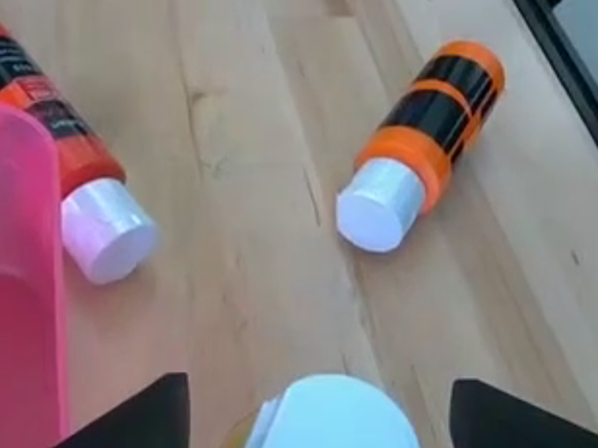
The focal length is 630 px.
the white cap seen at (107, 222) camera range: 18.7 centimeters.
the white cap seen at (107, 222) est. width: 2.5 centimeters.
